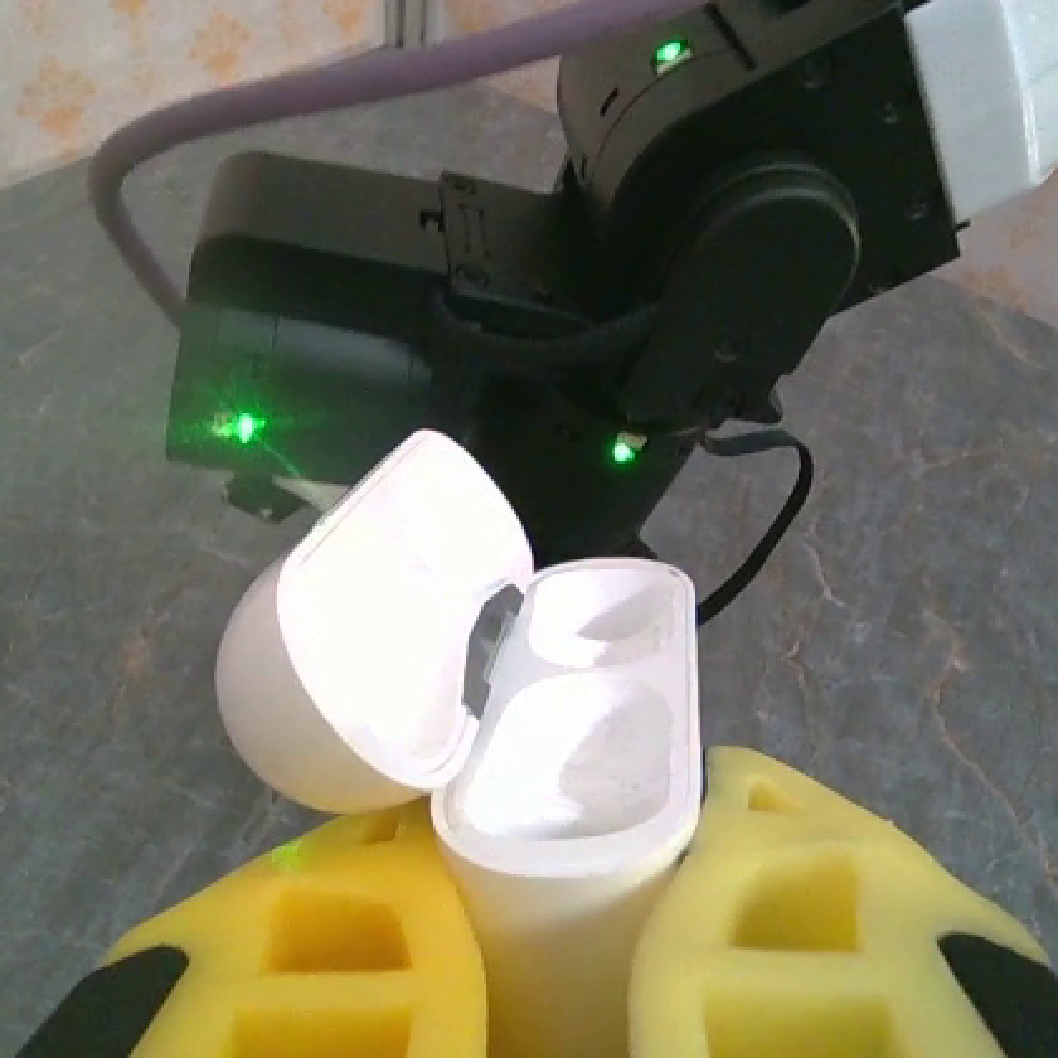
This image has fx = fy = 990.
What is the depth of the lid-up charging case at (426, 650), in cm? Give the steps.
Physical span ≈ 3.7 cm
Endpoints: (276, 565), (696, 804)
Span in pixels = √((696 - 276)² + (804 - 565)²) = 483 px
Depth = focal length · physical span / span in pixels = 990 · 3.7 / 483 = 7.6 cm
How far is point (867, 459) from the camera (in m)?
0.551
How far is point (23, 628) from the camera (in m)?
0.401
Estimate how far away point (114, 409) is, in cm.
49.9
